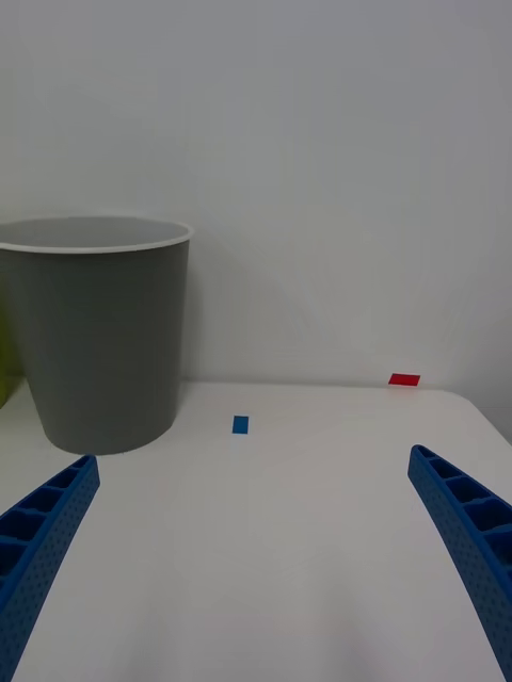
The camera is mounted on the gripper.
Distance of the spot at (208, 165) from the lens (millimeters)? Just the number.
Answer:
495
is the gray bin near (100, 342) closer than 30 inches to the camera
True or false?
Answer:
true
